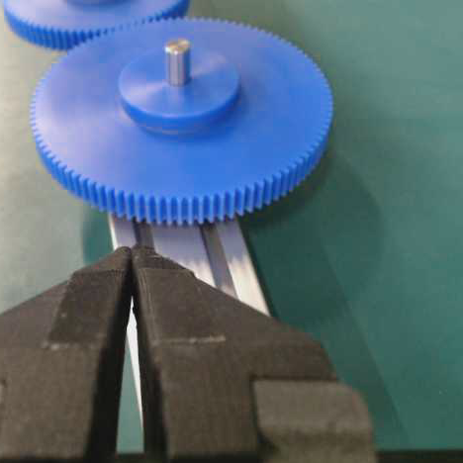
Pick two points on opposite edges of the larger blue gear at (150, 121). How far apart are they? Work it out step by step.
True size ≈ 14.3 cm
Edge pixels: (31, 121), (330, 121)
Size in the image = 330 - 31 = 299 px
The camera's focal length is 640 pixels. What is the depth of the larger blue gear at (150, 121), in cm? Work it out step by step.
Depth = focal length × true size / size in the image = 640 × 14.3 / 299 = 30.6 cm
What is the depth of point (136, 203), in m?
0.278
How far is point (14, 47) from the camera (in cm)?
45.9
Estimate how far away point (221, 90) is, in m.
0.305
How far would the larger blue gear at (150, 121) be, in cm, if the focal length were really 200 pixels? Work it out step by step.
Depth = focal length × true size / size in the image = 200 × 14.3 / 299 = 9.6 cm
